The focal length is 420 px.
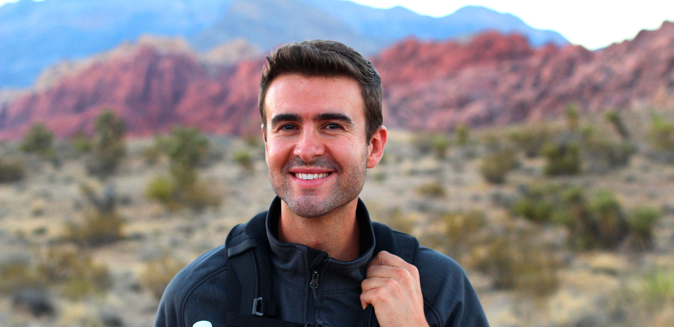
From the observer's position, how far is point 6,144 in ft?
92.7

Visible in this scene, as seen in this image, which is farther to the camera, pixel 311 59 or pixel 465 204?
pixel 465 204

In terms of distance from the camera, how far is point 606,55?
39.1 m

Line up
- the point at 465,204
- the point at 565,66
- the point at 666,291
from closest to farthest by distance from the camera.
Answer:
the point at 666,291
the point at 465,204
the point at 565,66

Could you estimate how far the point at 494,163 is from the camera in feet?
46.9

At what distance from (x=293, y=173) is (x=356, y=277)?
0.48 m

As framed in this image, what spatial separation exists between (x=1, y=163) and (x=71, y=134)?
32858 millimetres

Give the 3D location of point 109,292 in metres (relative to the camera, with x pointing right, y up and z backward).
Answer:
(-3.74, -2.12, -6.89)

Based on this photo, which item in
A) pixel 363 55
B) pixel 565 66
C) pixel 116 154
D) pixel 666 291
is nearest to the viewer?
pixel 363 55

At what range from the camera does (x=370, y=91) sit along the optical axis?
5.82 ft

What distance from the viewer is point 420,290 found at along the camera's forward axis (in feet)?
5.16

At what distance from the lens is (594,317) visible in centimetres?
519

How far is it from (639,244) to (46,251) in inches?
461

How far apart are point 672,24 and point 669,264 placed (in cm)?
3949

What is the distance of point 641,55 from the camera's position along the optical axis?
3547 centimetres

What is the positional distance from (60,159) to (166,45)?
41202mm

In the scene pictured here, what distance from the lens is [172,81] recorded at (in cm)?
5294

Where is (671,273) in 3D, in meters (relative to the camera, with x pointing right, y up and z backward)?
(4.62, -1.53, -5.80)

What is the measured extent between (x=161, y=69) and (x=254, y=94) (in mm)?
13420

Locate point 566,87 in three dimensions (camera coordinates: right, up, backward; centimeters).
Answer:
(2091, 690, -3825)

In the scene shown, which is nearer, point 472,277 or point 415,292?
point 415,292

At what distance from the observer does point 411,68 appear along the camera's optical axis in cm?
5069

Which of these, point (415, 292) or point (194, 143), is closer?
point (415, 292)
